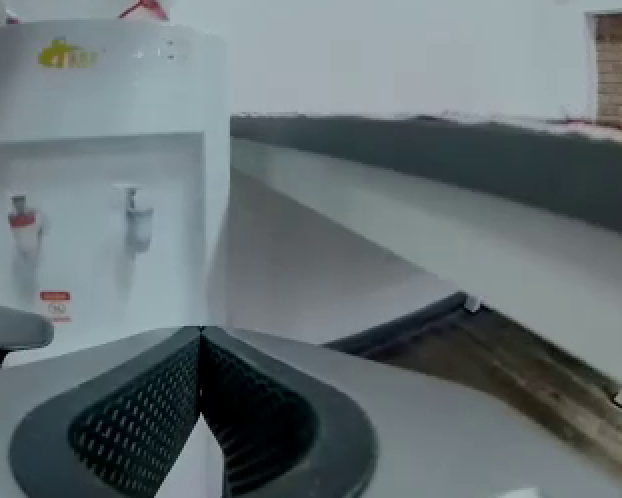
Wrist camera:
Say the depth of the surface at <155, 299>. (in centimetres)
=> 31.0 centimetres
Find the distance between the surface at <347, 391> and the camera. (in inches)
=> 3.3 inches
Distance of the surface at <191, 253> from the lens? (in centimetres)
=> 30.1 centimetres
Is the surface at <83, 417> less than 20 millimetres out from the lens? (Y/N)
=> N
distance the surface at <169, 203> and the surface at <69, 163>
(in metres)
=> 0.105 metres
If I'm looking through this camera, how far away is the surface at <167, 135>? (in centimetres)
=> 23.4 centimetres
